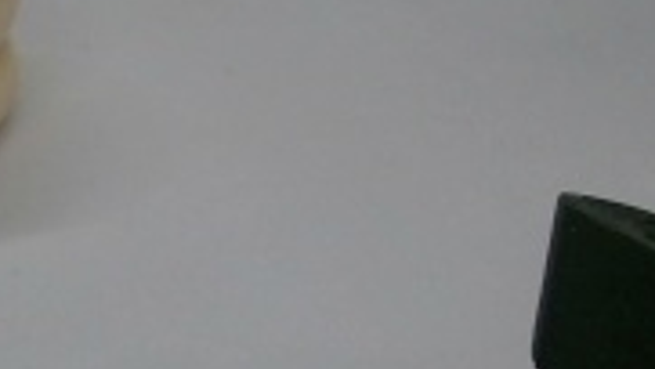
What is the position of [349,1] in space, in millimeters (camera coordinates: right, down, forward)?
(10, -98, 438)

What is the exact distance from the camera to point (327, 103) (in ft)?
1.161

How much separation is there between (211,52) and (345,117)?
7.0 cm

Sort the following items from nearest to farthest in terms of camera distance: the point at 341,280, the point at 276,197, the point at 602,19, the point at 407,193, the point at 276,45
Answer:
the point at 341,280
the point at 276,197
the point at 407,193
the point at 276,45
the point at 602,19

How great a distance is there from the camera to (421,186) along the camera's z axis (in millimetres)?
324

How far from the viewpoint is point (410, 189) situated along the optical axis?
0.321 meters

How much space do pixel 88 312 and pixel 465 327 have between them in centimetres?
12.4

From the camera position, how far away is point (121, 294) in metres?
0.239

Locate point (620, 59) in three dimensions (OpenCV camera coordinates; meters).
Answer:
(0.157, -0.068, 0.467)

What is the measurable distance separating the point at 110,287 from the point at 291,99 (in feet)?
0.460

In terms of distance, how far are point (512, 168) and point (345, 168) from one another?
77 millimetres

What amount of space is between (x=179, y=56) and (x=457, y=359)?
184 mm

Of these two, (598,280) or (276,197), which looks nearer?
(598,280)

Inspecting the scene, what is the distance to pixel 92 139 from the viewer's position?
11.51 inches

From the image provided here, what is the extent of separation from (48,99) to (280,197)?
0.102 meters

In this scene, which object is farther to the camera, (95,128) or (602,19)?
(602,19)

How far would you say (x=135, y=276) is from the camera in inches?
9.68

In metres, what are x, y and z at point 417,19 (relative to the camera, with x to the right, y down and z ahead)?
(0.046, -0.088, 0.442)

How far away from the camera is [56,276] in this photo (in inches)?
9.31

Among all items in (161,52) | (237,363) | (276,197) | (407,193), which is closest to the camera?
(237,363)

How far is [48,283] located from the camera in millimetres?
234

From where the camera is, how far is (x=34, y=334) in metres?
0.218

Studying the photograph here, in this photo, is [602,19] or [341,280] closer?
[341,280]
